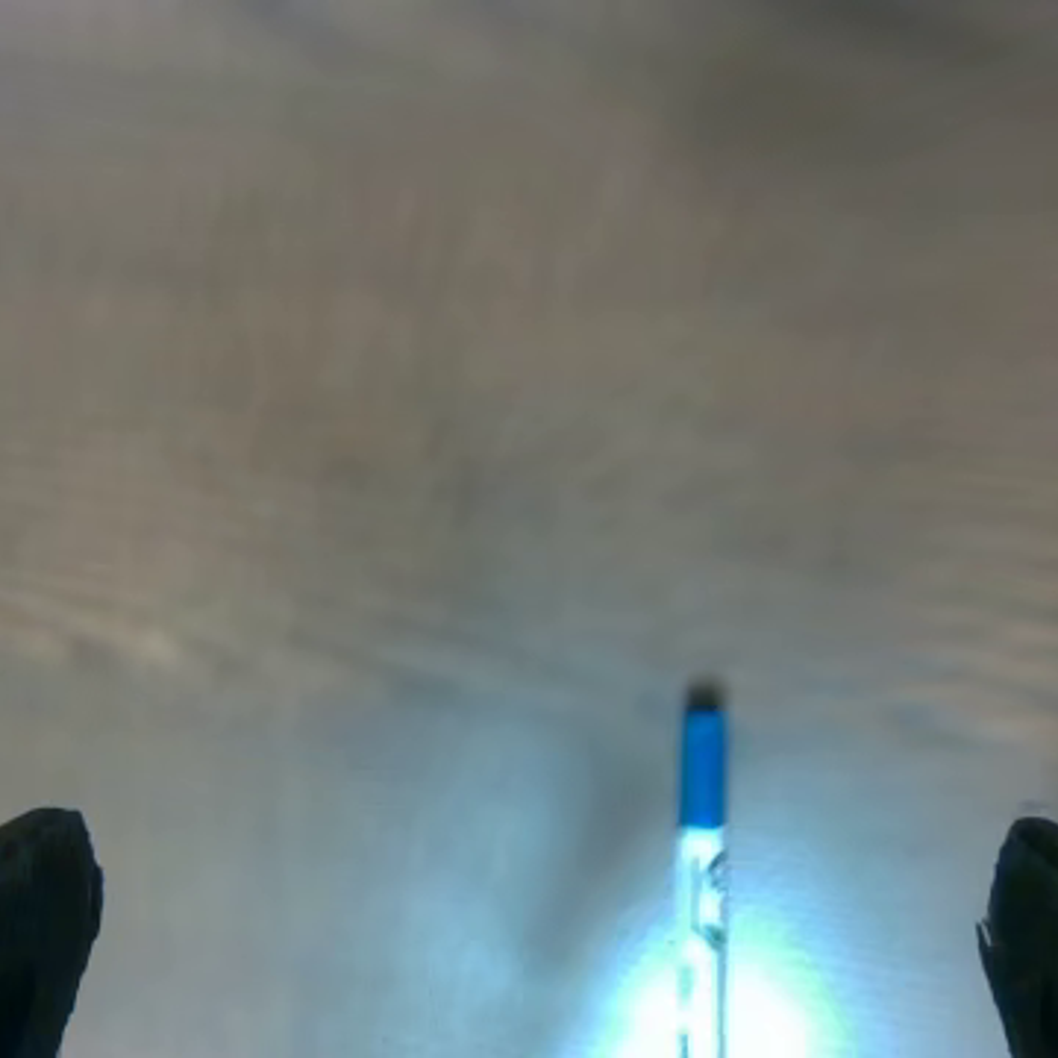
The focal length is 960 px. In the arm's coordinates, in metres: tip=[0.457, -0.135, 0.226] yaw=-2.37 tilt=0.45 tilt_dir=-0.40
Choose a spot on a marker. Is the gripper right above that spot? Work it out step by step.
Marker: at (703, 721)
Going straight down, the gripper lands at: (650, 599)
Offset right in the picture: about 0.019 m
Offset up in the picture: about -0.039 m
Picture right, in the arm's axes = (cos(yaw), sin(yaw)) = (cos(-2.37), sin(-2.37)) = (-0.717, -0.697)
Picture up, in the arm's axes = (-sin(yaw), cos(yaw)) = (0.697, -0.717)
Move = offset right * picture right + offset up * picture up = 0.019 * (-0.717, -0.697) + (-0.039) * (0.697, -0.717) = (-0.041, 0.015) m
Goal = tip + move = (0.457, -0.135) + (-0.041, 0.015) = (0.416, -0.120) m
Distance to move = sqrt((-0.041)^2 + 0.015^2) = 0.044 m
Lined up (within 0.02 m)? 0.044 >= 0.02, so no
